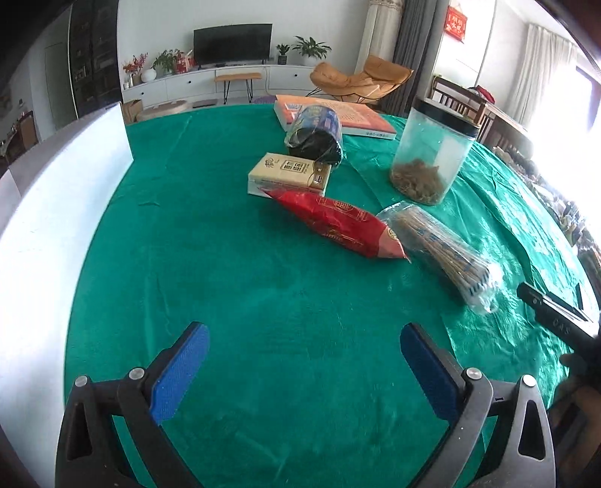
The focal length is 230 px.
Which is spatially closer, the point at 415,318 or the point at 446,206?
the point at 415,318

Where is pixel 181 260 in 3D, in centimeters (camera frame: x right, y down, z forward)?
(-9.7, 0.3, 16.5)

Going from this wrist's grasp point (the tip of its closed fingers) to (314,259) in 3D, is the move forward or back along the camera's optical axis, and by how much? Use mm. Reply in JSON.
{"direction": "forward", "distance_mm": 51}

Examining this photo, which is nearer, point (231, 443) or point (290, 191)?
point (231, 443)

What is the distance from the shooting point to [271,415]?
10.9cm

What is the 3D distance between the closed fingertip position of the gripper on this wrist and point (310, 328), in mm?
20

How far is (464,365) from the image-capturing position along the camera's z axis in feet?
0.441

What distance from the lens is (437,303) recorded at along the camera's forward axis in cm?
16.8

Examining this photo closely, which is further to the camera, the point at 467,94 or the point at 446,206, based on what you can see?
the point at 467,94

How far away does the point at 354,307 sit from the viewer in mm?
159

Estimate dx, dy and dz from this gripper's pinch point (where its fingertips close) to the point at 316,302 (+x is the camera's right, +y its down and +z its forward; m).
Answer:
(0.008, -0.003, 0.028)

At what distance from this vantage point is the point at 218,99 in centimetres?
198.4

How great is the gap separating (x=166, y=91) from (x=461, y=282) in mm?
2950

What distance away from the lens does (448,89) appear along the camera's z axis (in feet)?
4.884

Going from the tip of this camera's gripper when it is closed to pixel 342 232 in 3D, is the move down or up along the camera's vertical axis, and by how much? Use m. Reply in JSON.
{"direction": "up", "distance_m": 0.055}

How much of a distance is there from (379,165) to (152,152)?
0.337 metres

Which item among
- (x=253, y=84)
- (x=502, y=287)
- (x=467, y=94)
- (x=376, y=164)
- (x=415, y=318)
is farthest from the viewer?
(x=253, y=84)

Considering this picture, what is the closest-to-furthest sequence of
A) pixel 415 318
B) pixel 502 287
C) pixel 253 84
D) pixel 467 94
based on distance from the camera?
1. pixel 415 318
2. pixel 502 287
3. pixel 467 94
4. pixel 253 84

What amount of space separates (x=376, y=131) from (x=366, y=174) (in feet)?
0.489

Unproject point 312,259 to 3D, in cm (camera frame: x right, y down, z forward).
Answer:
(0.6, 0.1, 18.1)

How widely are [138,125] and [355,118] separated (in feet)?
1.501

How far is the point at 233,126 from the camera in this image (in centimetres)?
33.0

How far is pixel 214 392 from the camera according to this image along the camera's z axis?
112 millimetres

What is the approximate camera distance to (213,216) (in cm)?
19.7

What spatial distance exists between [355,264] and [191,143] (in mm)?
295

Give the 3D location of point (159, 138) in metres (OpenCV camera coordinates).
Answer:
(-0.247, -0.204, 0.300)

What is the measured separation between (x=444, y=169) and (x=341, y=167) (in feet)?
0.413
